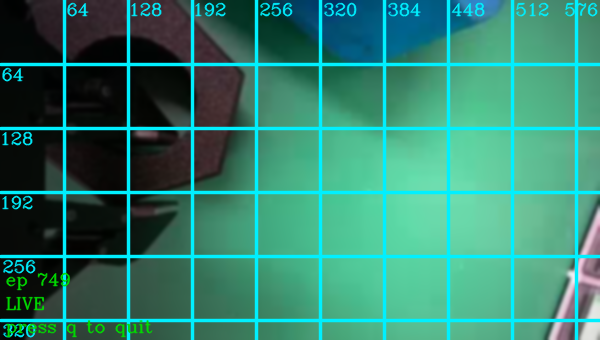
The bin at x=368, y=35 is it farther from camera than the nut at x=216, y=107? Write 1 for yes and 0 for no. 1
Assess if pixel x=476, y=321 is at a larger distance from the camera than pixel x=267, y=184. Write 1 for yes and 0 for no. 1
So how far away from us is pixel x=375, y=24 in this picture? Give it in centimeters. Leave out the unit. 16.3
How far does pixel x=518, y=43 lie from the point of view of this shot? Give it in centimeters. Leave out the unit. 28.6
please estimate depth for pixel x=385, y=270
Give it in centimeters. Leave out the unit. 25.6
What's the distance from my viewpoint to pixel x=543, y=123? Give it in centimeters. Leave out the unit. 30.7
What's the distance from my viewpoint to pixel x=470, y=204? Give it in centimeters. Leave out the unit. 28.3
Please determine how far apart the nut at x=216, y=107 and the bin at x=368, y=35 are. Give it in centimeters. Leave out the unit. 9.8
